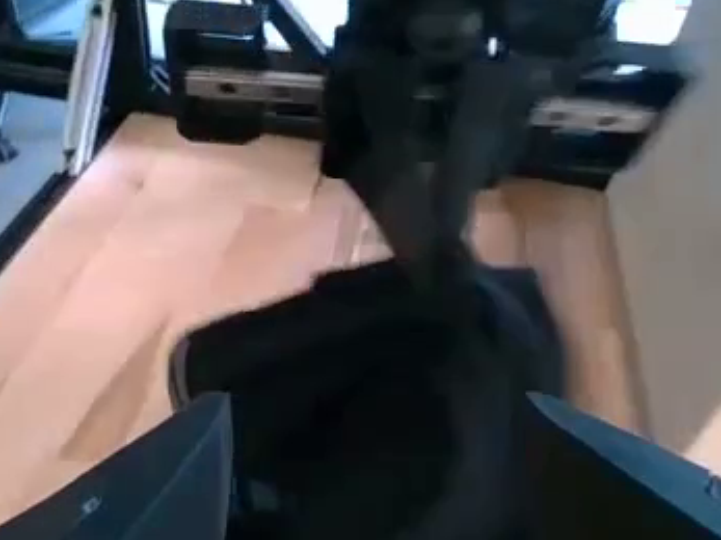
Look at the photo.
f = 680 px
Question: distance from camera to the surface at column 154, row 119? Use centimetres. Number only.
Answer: 61.7

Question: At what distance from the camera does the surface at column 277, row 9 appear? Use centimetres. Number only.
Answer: 54.5

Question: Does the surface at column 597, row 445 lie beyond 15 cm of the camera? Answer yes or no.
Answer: no

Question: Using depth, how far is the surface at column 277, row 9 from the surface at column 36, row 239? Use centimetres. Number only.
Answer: 26.0

